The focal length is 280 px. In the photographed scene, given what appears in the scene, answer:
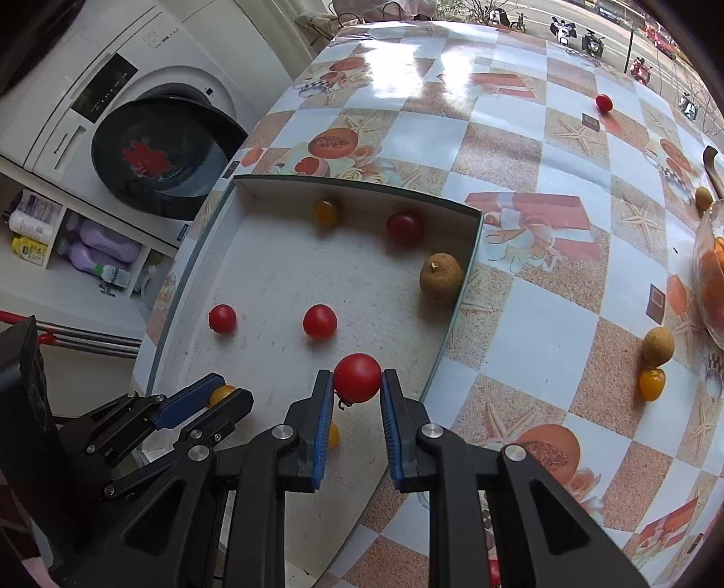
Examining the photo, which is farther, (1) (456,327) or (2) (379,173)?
(2) (379,173)

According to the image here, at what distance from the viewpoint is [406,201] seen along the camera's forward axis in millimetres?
159

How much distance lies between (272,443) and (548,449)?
15.5 cm

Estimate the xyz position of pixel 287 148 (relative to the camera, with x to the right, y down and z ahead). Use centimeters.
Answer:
(-7.0, -16.8, 24.9)

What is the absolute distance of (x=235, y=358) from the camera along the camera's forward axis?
0.205m

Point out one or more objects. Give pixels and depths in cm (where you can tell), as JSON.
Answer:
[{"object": "washing machine", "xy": [150, 136], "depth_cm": 37.9}, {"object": "longan", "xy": [659, 346]}, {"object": "yellow tomato", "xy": [652, 383]}, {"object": "red tomato", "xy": [358, 378], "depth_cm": 11.4}]

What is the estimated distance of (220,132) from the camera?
430 millimetres

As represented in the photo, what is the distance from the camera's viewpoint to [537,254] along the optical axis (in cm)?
14.9

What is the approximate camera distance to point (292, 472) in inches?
2.62

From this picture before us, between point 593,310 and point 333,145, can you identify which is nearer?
point 593,310

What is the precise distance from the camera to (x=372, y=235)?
0.189 m

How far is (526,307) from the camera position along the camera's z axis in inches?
5.75

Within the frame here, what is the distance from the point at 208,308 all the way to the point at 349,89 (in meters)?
0.281

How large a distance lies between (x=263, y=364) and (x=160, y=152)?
0.590m

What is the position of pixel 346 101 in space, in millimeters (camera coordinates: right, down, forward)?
(-9, -223, 239)

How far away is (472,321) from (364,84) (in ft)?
0.921

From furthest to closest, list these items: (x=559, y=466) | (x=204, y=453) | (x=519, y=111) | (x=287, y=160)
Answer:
(x=287, y=160)
(x=519, y=111)
(x=559, y=466)
(x=204, y=453)

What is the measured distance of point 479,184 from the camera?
0.172 metres
